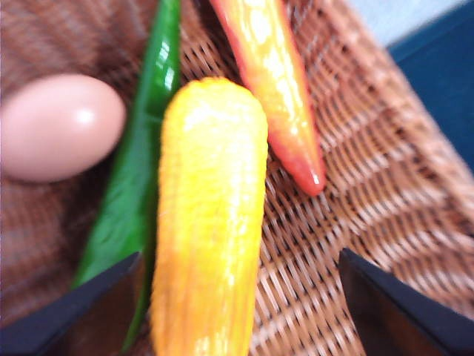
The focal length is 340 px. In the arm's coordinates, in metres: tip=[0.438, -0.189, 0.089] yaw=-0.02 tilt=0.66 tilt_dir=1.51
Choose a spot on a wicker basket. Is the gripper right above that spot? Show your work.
Wicker basket: at (395, 203)
Spot straight below the gripper: (244, 260)
Error right in the picture ≈ 0.070 m
Error up in the picture ≈ 0.026 m
Picture right, in the arm's axes = (cos(yaw), sin(yaw)) = (cos(-0.02), sin(-0.02)) = (1.000, -0.020)
Picture up, in the arm's axes = (-sin(yaw), cos(yaw)) = (0.020, 1.000)
Move = error right * picture right + error up * picture up = 0.070 * (1.000, -0.020) + 0.026 * (0.020, 1.000) = (0.071, 0.025) m
Target = tip + move = (0.438, -0.189) + (0.071, 0.025) = (0.509, -0.164) m
Distance to move = sqrt(0.071^2 + 0.025^2) = 0.075 m
Lined up (within 0.02 m)? 0.075 >= 0.02, so no
